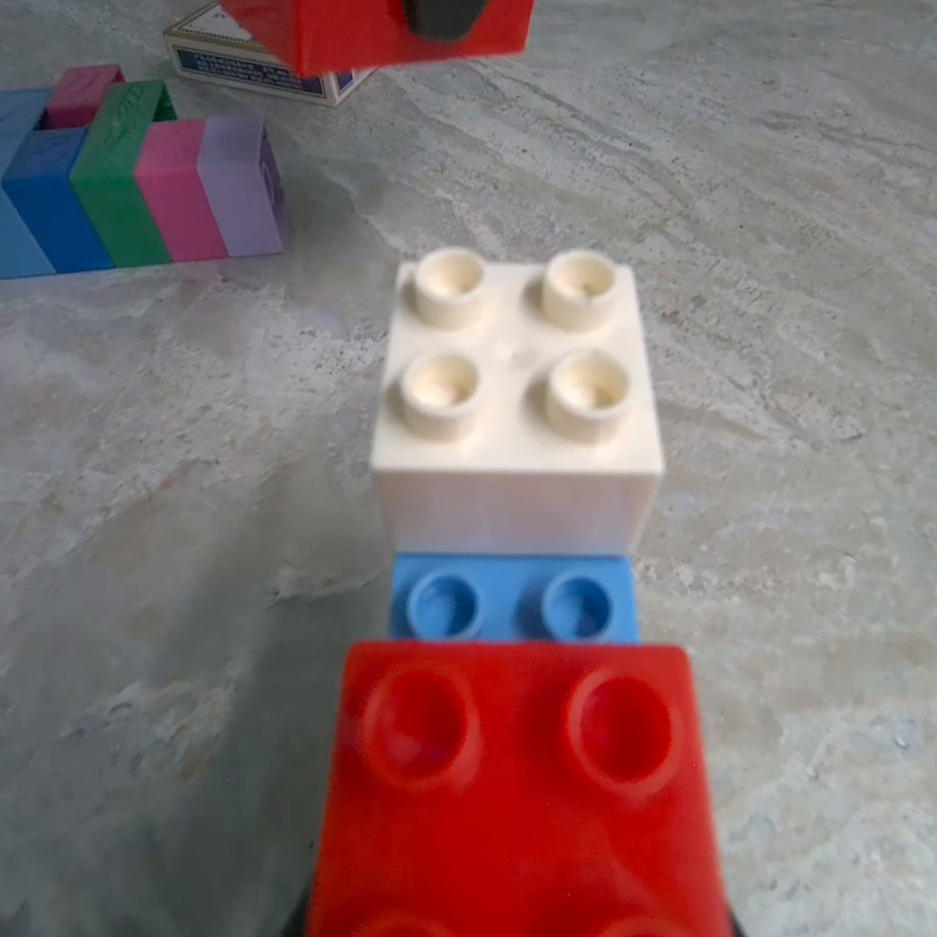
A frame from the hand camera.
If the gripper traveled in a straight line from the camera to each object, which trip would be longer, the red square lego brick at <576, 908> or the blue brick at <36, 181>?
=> the blue brick
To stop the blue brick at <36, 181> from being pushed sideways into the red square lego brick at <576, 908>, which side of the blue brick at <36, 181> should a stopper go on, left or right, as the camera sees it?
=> right
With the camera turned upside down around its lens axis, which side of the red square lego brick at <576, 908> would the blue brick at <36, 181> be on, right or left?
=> right
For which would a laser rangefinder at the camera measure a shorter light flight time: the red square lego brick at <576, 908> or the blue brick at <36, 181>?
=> the red square lego brick
